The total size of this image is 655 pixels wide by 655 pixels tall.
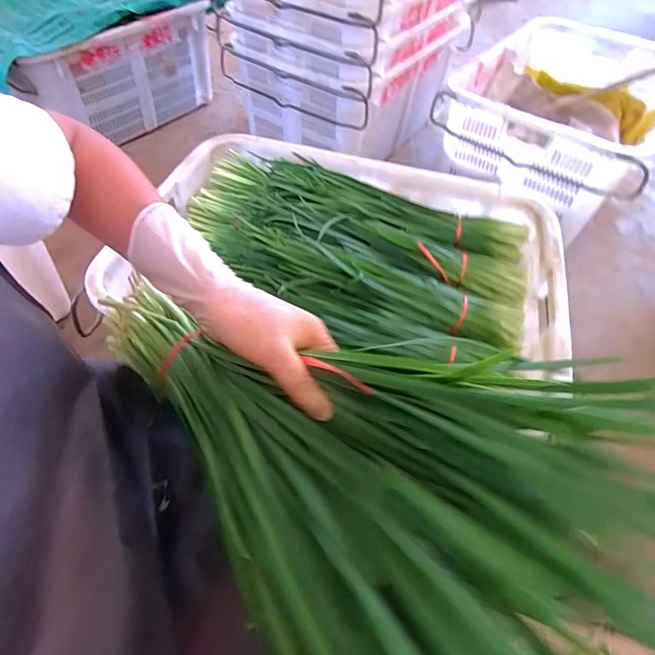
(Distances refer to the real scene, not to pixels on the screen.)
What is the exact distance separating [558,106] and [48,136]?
1.30 metres

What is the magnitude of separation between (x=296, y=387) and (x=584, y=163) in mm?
903

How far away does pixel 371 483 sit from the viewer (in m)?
0.28

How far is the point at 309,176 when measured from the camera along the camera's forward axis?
0.77 m

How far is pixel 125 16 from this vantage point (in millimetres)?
1009

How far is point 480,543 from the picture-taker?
248 mm

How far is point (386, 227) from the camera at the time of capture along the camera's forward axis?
75.1 centimetres

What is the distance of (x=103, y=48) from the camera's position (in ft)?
3.33

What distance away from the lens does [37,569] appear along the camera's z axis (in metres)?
0.28

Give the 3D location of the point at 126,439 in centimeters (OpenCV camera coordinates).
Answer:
(-18.2, 9.7, 40.1)

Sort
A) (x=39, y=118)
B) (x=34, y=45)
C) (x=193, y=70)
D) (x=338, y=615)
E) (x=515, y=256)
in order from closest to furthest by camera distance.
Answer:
(x=338, y=615)
(x=39, y=118)
(x=515, y=256)
(x=34, y=45)
(x=193, y=70)

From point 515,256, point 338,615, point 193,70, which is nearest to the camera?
point 338,615

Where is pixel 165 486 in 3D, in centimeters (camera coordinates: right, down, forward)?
(-15.2, 14.4, 42.2)

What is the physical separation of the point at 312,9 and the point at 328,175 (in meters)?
0.39

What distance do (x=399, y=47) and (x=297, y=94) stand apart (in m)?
0.26

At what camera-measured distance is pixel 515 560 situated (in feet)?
0.79

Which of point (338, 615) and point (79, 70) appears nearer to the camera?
point (338, 615)

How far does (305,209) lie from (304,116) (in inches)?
19.87

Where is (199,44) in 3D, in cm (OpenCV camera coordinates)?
(-39.5, -87.9, 122.7)

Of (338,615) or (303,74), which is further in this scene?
(303,74)

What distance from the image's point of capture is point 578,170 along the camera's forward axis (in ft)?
3.02

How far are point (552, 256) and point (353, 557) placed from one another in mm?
579

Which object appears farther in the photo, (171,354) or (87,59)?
(87,59)
